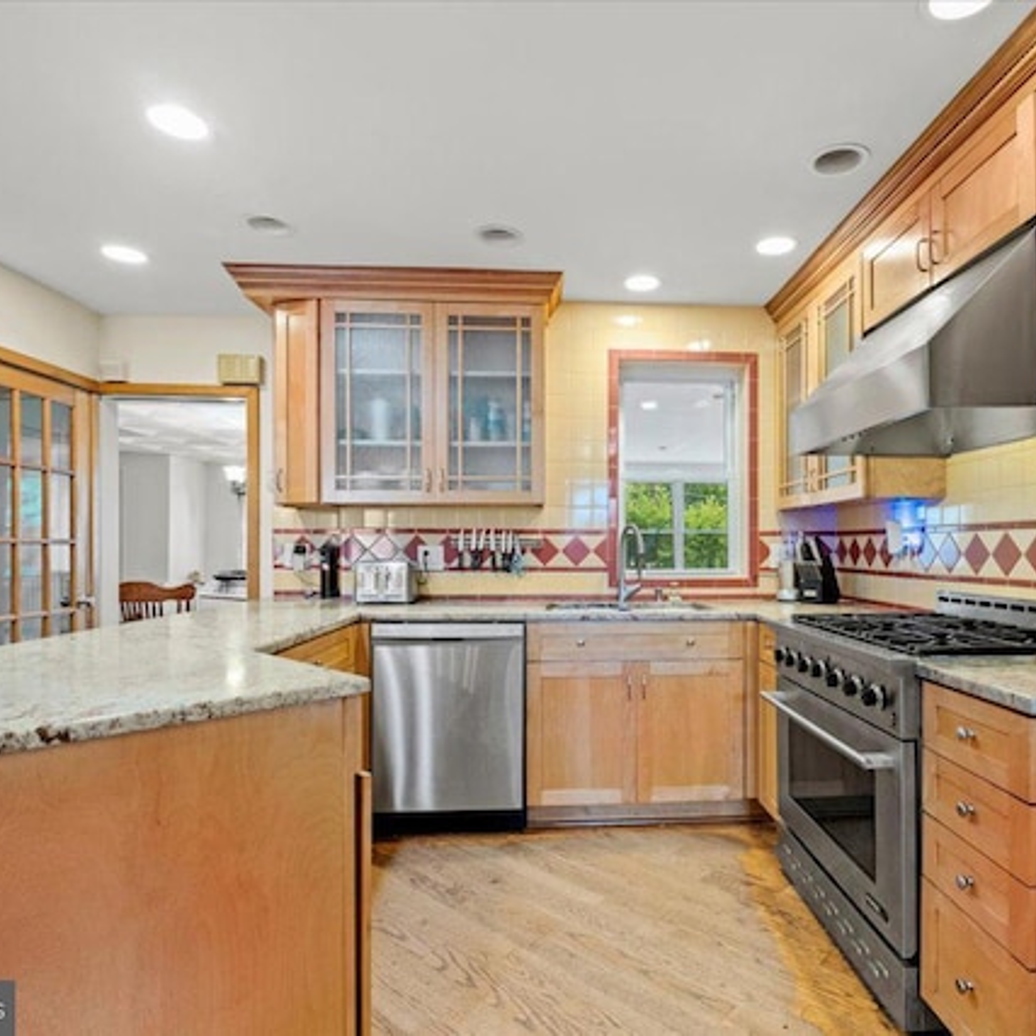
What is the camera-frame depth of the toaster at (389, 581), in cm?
342.0
